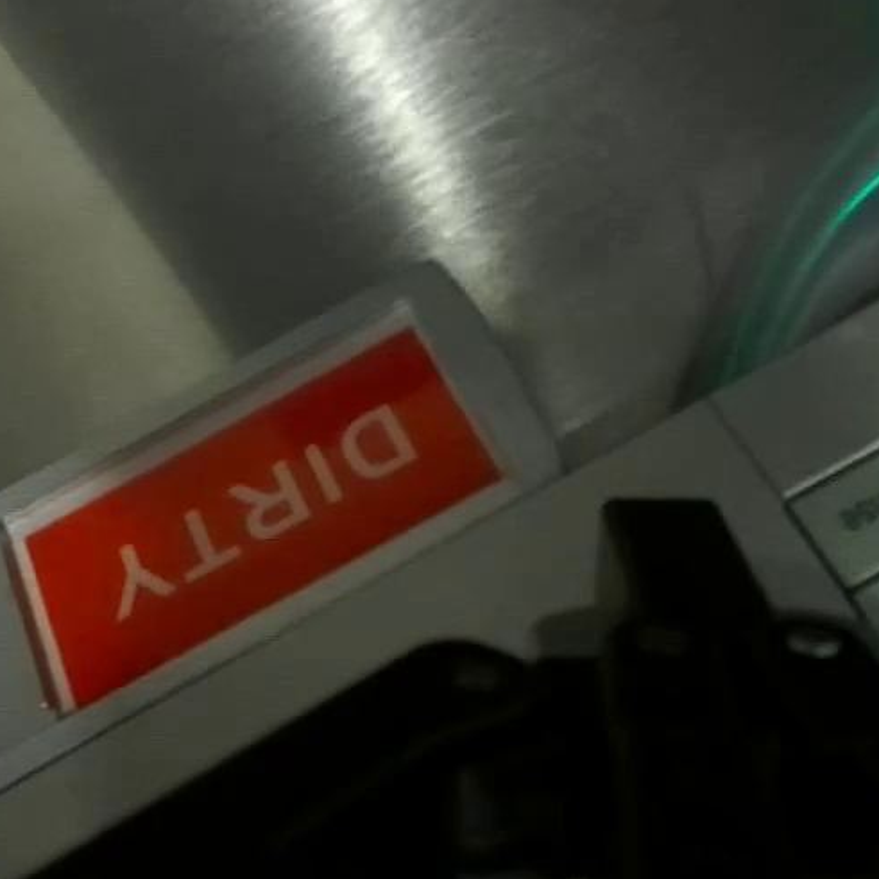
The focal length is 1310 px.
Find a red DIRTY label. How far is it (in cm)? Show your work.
Pixel: (285, 494)
Endpoints: (34, 620), (454, 396)
Size in the image = √((454 - 34)² + (620 - 396)²) = 476 px
Physical size ≈ 7.6 cm
Depth = focal length × physical size / size in the image = 1310 × 7.6 / 476 = 20.9 cm
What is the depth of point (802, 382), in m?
0.19
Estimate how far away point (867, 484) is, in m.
0.18
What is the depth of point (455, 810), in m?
0.12
